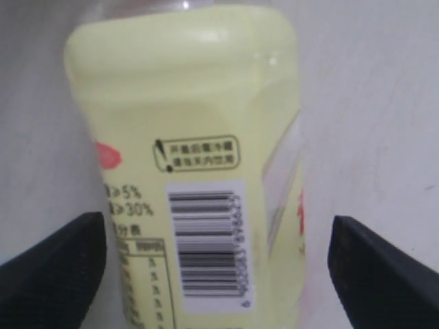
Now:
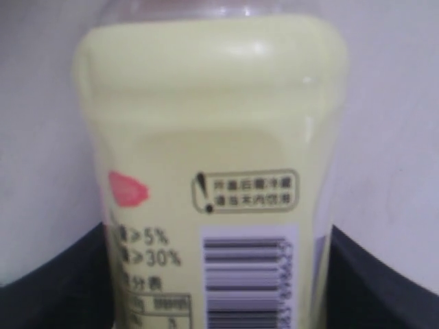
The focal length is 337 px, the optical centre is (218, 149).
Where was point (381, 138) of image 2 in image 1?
[351, 120]
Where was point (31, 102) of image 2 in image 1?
[37, 103]
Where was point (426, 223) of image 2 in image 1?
[400, 196]
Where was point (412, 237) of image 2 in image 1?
[388, 209]
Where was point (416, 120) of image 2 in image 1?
[381, 101]
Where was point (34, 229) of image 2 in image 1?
[46, 217]
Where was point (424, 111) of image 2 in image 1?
[388, 92]
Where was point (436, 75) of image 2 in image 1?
[397, 59]
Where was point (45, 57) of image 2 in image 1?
[47, 63]
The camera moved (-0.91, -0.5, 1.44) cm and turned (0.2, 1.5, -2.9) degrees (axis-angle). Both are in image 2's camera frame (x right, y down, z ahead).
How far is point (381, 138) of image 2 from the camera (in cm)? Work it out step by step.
Match in image 1: (351, 120)
Lens distortion: small
Corrected for the turn = (351, 120) rotated by (-0.2, -1.5, 2.9) degrees = (342, 128)
Shift in x = 342 - 381 = -39 px
Pixels from centre = 342 - 218 = 124 px
Depth = (focal length * move right - pixels from centre * move ahead) / shift = (337 * (-0.91) - 124 * 1.44) / (-39) = (-306.67 - 178.56) / (-39) = -485.23 / (-39) = 12.4 cm
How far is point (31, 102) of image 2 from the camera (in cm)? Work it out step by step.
Match in image 1: (37, 103)
Lens distortion: small
Corrected for the turn = (37, 103) rotated by (-0.2, -1.5, 2.9) degrees = (28, 94)
Shift in y = 94 - 102 = -8 px, too small to triangulate
Estimated depth: about 11.9 cm
